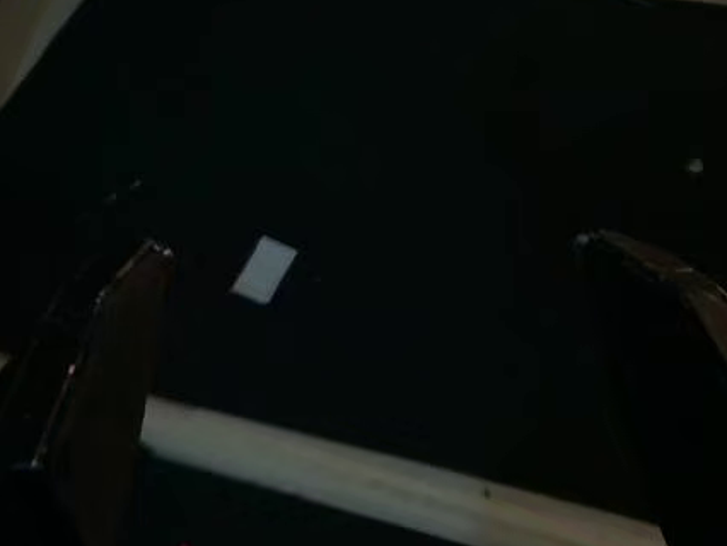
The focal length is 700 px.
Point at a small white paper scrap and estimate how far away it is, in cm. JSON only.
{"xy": [258, 282], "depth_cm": 90.8}
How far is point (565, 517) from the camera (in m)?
0.73
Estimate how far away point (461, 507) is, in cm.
74.4
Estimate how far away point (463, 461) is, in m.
0.77
